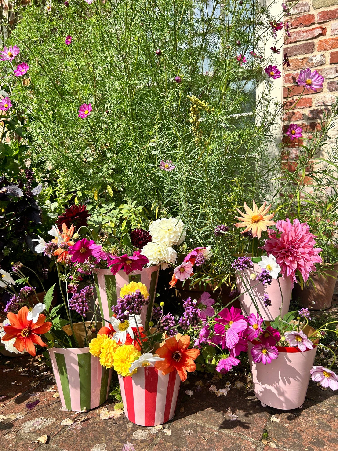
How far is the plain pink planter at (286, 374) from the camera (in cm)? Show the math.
Opposite edges: (248, 353), (315, 353)
Actual size: about 25.2 cm
Size in pixels = 315 - 248 = 67 px
Focal length: about 340 px
Distance from the camera = focal length * actual size / size in pixels = 340 * 25.2 / 67 = 127.9 cm
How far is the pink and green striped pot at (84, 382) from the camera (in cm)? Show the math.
Opposite edges: (79, 348), (79, 411)
Actual size: about 24.3 cm
Size in pixels = 411 - 348 = 63 px
Distance from the camera = focal length * actual size / size in pixels = 340 * 24.3 / 63 = 131.1 cm
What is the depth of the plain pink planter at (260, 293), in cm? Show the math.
Opposite edges: (255, 263), (255, 313)
Actual size: about 22.4 cm
Size in pixels = 313 - 263 = 50 px
Distance from the camera = focal length * actual size / size in pixels = 340 * 22.4 / 50 = 152.3 cm
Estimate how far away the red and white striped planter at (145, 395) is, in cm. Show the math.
Opposite edges: (118, 381), (181, 381)
Actual size: about 22.2 cm
Size in pixels = 181 - 118 = 63 px
Distance from the camera = focal length * actual size / size in pixels = 340 * 22.2 / 63 = 119.8 cm
